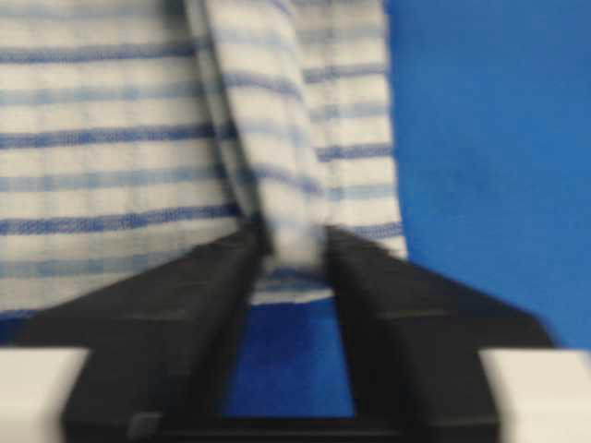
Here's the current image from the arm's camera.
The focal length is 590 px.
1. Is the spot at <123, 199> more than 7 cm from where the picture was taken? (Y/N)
Y.
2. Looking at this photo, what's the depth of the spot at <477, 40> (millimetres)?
188 mm.
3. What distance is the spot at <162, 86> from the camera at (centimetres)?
17.2 cm.
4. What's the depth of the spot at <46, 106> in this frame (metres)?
0.170 m.
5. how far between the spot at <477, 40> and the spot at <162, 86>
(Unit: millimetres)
101 mm.
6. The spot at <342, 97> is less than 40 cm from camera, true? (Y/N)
Y.
